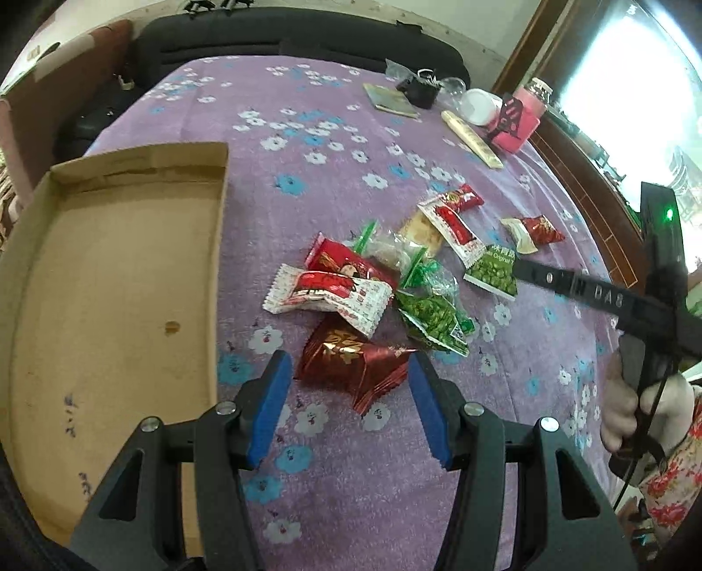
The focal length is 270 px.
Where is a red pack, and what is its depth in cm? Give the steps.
Position in the image: (353, 363)
Opposite edges: (305, 346), (398, 386)
Apparent size = sqrt((398 - 305)^2 + (386 - 346)^2) = 101 px
Actual size ≈ 5.6 cm
Distance = focal length * actual size / apparent size = 270 * 5.6 / 101 = 15.0 cm
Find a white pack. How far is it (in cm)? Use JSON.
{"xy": [327, 297], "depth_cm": 15.1}
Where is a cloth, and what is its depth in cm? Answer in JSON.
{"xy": [541, 399], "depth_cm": 18.5}
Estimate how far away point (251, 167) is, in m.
0.222
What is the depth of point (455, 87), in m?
0.399
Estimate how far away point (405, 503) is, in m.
0.125
